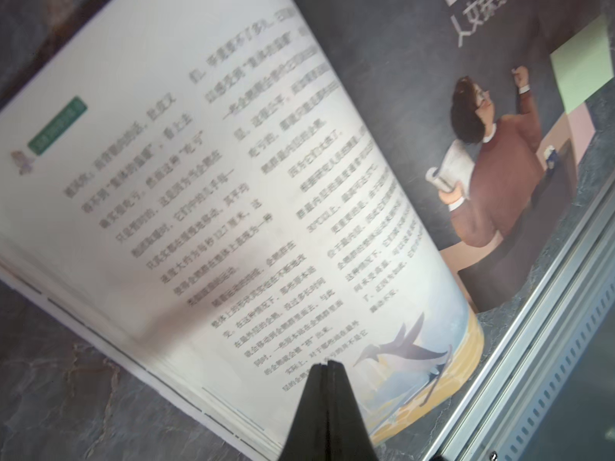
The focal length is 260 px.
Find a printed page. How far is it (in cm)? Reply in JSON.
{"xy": [180, 184], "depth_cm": 11.1}
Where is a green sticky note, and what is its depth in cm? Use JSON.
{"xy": [582, 58], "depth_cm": 22.8}
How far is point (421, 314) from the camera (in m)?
0.158
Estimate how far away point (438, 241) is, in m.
0.175
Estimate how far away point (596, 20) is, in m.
0.230
